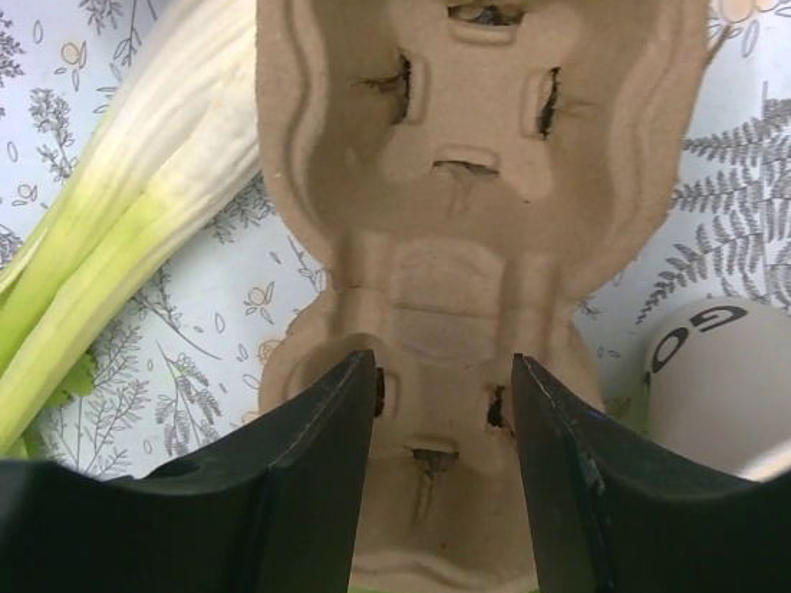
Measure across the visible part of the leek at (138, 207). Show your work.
True size ≈ 4.4 cm
Opposite edges: (75, 168), (189, 238)
Apparent size = √((189 - 75)² + (238 - 168)²) = 134 px
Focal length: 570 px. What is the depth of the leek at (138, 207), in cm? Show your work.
Depth = focal length · true size / apparent size = 570 · 4.4 / 134 = 18.7 cm
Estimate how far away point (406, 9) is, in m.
0.162
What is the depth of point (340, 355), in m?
0.172
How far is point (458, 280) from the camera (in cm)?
15.1
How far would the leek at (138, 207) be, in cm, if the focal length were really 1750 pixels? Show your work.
Depth = focal length · true size / apparent size = 1750 · 4.4 / 134 = 57.5 cm
